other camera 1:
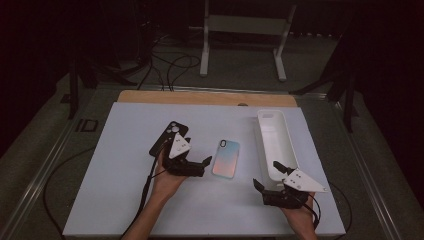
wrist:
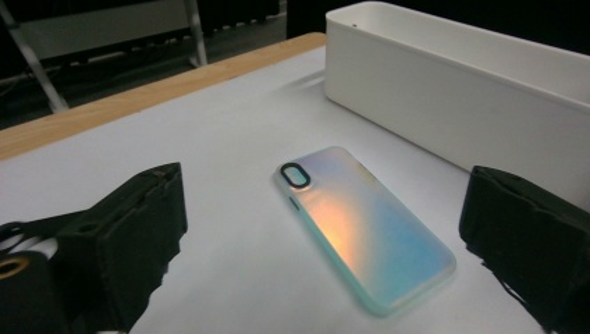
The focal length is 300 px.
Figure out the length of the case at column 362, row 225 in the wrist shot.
15.1 cm.
